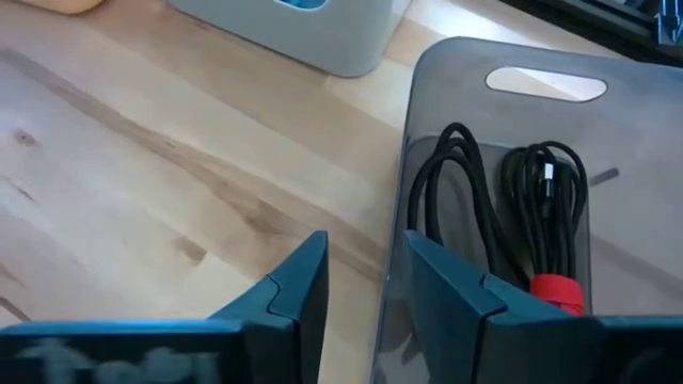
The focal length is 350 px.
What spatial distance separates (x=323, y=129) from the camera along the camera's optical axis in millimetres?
237

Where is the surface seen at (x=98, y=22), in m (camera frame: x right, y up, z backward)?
(-0.186, 0.130, -0.263)

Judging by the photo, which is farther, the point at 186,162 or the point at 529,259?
the point at 186,162

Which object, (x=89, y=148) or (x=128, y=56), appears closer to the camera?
(x=89, y=148)

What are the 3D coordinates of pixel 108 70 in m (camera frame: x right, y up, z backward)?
(-0.170, 0.088, -0.251)

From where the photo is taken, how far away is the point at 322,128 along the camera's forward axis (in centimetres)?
23.7

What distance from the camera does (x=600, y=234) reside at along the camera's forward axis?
8.40 inches

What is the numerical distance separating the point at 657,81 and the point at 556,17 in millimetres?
131

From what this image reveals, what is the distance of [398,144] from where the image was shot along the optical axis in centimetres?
23.3

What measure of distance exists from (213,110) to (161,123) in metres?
0.037

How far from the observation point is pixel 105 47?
257 millimetres

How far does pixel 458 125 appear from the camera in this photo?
0.217 m

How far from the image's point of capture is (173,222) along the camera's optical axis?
0.218 meters

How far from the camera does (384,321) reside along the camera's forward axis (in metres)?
0.199

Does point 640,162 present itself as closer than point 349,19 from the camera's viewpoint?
No

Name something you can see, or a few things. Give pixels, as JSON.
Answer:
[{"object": "smoky clear bin", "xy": [428, 86]}]

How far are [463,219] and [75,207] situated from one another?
248 millimetres

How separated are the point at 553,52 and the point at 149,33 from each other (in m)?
0.269
